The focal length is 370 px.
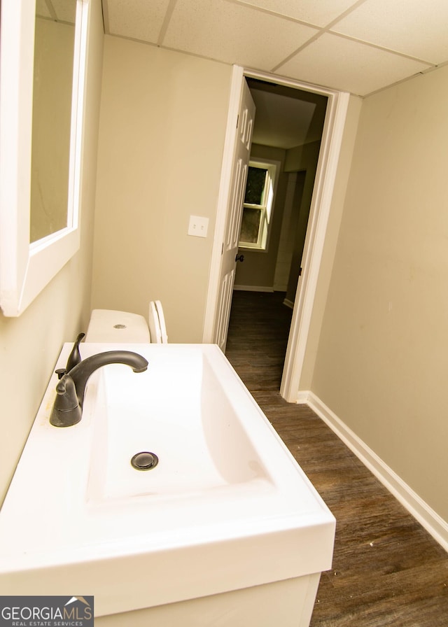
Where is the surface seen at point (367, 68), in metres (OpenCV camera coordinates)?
(0.77, -1.31, 1.97)

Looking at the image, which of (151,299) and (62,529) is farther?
(151,299)

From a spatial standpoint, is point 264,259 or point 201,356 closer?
point 201,356

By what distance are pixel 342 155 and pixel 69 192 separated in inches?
79.6

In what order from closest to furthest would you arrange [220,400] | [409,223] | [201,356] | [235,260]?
[220,400] → [201,356] → [409,223] → [235,260]

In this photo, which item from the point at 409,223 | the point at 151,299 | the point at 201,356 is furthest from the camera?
the point at 151,299

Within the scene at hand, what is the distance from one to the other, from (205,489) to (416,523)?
1.62 meters

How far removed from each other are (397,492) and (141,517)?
1877 millimetres

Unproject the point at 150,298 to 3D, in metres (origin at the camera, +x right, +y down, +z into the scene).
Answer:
(-0.48, -0.10, 2.40)

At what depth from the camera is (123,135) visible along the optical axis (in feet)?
6.94

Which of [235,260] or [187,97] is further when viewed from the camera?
[235,260]

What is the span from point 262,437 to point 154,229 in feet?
5.79

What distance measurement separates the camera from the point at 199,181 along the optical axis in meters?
2.30

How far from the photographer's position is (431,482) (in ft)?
5.86

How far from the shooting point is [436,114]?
6.06 ft

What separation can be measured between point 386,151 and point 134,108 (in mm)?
1495

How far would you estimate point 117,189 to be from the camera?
218 centimetres

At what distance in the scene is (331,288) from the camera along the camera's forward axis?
103 inches

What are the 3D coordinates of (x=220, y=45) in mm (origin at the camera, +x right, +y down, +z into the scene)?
(-16, -1400, 1910)

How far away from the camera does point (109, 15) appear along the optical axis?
5.69 feet

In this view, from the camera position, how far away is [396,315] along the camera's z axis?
2.04 m

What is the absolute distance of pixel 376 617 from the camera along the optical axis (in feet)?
4.42

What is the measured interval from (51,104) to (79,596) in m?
0.81
